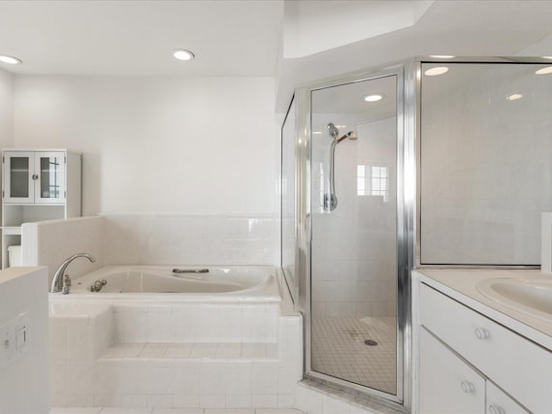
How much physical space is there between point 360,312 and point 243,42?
214cm

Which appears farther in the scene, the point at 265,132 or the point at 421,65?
the point at 265,132

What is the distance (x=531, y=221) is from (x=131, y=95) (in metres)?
3.29

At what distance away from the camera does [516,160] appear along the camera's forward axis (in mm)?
1654

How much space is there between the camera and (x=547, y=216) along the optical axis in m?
1.47

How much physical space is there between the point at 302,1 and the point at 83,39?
5.72ft

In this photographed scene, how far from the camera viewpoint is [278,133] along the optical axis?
308 cm

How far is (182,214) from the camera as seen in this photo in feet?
9.95

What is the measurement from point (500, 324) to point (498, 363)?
124mm

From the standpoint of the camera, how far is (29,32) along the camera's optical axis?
2.21 m

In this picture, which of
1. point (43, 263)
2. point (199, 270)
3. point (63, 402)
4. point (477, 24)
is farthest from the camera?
point (199, 270)

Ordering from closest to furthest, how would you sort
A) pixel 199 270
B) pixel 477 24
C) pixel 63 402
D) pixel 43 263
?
pixel 477 24 → pixel 63 402 → pixel 43 263 → pixel 199 270

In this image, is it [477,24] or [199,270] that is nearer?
[477,24]

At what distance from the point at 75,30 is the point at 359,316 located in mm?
2820

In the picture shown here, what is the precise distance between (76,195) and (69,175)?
220 millimetres

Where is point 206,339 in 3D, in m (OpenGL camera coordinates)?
(-0.46, -0.87, -2.00)

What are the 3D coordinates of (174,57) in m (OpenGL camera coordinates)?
(-0.89, 1.29, -2.64)

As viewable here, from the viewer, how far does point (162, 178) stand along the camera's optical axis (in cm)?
303

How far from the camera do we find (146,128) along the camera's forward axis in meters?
3.03

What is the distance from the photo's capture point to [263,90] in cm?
306

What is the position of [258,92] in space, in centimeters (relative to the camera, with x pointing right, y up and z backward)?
(-18, 113, -306)

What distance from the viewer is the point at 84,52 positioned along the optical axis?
254cm
